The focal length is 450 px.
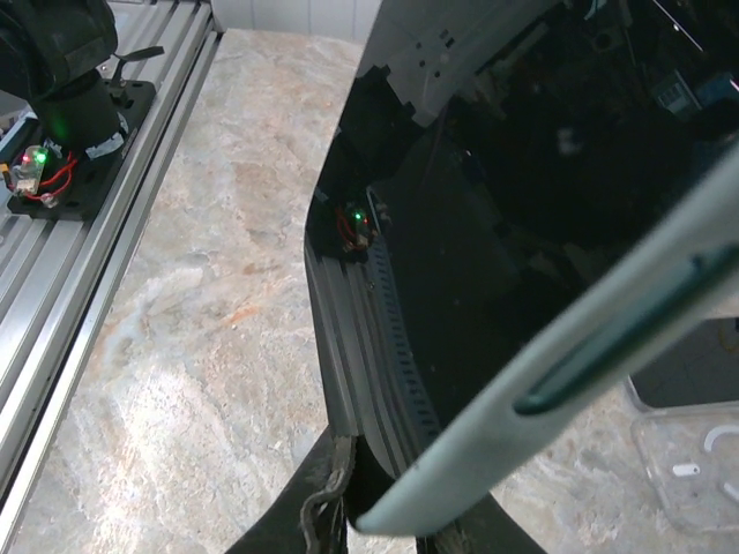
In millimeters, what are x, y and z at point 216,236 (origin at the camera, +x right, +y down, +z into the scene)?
(-134, -35, 383)

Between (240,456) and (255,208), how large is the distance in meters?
0.216

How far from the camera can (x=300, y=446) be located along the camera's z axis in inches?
11.37

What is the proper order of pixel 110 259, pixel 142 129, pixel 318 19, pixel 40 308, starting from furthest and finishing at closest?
pixel 318 19 > pixel 142 129 > pixel 110 259 > pixel 40 308

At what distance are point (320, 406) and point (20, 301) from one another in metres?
0.239

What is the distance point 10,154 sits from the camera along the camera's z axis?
1.344 feet

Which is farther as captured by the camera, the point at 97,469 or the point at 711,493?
the point at 711,493

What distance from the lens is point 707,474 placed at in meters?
0.301

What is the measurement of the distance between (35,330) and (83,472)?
118mm

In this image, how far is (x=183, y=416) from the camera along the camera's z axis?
0.293 metres

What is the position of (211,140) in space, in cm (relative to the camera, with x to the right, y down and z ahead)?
(-16.4, -13.9, 45.6)

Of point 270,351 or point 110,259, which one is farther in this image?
point 110,259

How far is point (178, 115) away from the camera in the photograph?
1.562 feet

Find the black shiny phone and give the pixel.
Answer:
(508, 232)

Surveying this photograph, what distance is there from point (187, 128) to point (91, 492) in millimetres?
346

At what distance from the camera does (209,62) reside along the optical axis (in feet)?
1.798

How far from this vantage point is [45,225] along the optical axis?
14.81 inches

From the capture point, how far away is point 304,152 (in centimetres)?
45.7
